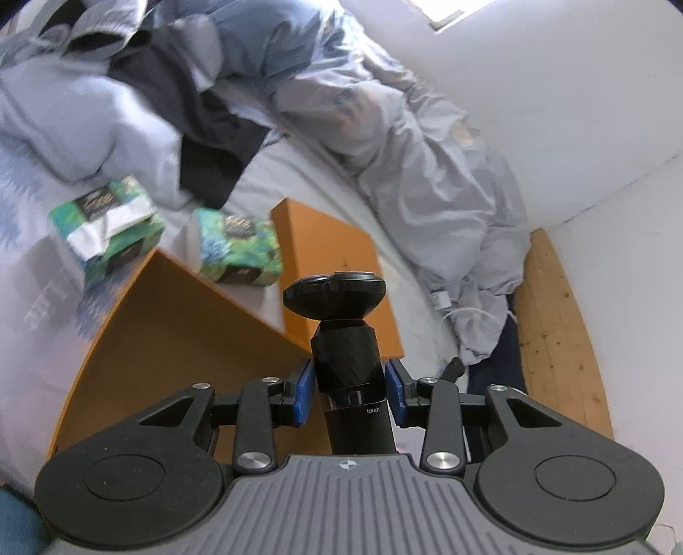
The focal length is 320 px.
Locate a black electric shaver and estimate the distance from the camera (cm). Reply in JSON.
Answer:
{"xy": [344, 341], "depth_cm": 14.0}

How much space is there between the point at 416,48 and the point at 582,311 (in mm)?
1108

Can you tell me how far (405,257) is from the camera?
2.686 feet

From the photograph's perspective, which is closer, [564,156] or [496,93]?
[496,93]

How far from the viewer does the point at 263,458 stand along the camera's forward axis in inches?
2.43

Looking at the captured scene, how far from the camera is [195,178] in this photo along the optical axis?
0.386 m

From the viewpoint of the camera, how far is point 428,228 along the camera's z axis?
0.790 m

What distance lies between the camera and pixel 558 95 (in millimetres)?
839

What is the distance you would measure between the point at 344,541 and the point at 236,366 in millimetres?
339

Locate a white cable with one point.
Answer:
(465, 308)

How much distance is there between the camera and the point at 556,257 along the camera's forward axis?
112.8cm

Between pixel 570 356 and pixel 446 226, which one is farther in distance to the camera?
pixel 570 356

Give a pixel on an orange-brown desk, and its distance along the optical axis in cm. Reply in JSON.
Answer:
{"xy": [170, 332], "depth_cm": 30.0}

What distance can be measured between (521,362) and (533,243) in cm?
61.2

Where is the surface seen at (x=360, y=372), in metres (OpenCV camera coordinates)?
(0.004, 0.034, 0.136)

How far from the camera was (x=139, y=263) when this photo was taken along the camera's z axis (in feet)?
0.991

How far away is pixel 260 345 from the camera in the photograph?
0.312 m

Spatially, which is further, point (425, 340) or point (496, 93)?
point (496, 93)

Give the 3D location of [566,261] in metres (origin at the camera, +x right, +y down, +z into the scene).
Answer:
(0.898, -0.135, 1.110)

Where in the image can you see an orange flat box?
[333,264]

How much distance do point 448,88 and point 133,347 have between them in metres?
1.178
